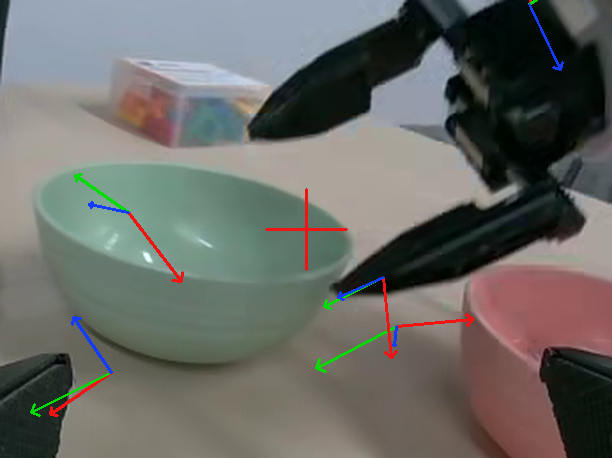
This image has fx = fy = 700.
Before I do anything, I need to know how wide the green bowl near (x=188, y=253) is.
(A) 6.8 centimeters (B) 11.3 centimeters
B
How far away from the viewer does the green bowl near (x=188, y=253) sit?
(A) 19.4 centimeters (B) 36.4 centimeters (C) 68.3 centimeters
B
